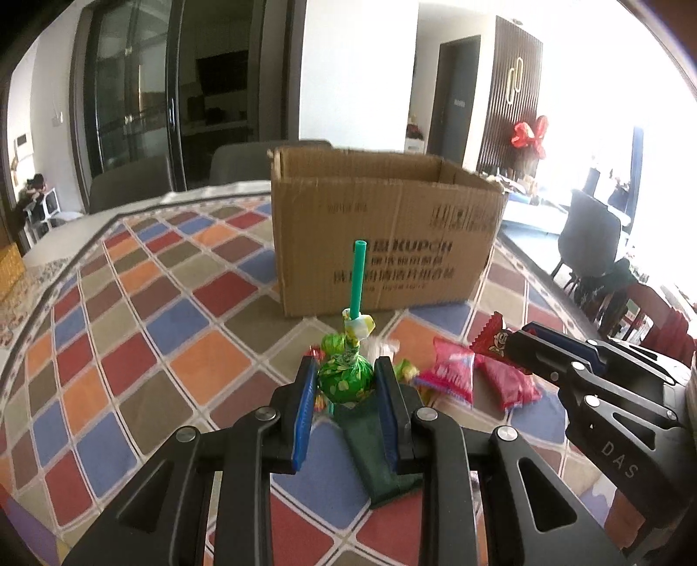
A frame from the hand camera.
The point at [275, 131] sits 130.7 cm from the camera.
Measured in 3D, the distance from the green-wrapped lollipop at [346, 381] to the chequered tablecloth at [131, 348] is 27.0 cm.
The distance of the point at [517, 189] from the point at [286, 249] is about 262.7 cm.
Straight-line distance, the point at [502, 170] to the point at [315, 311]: 278.3 cm.
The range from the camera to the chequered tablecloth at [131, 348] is 22.7 cm.
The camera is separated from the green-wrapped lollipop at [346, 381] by 10.8 cm.
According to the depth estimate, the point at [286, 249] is 22.3 cm from the camera.
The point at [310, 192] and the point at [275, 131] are 146.8 cm apart.
